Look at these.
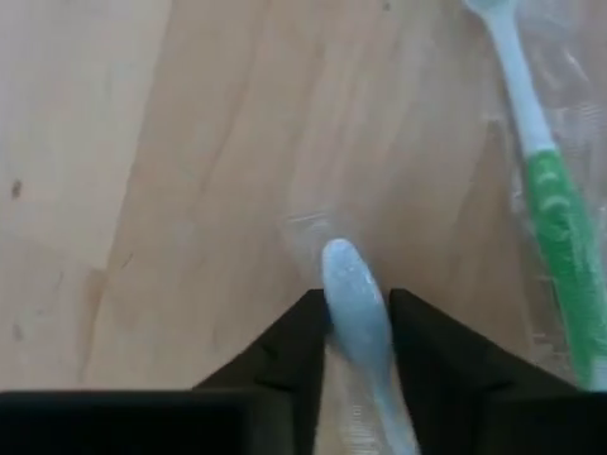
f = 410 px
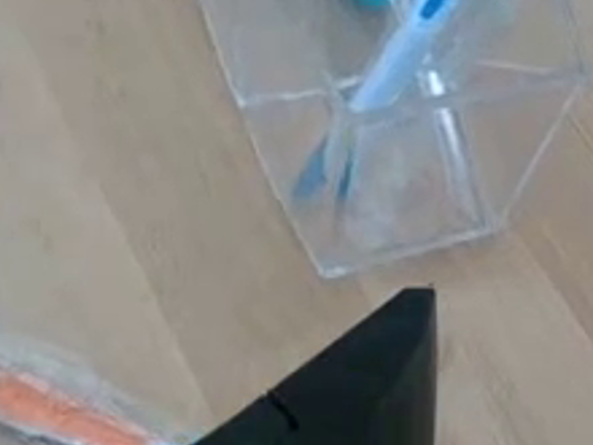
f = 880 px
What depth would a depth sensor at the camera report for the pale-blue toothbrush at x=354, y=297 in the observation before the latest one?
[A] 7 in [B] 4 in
[B] 4 in
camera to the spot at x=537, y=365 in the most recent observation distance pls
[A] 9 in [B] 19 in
[A] 9 in
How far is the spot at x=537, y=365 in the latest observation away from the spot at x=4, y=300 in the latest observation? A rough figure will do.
5 in
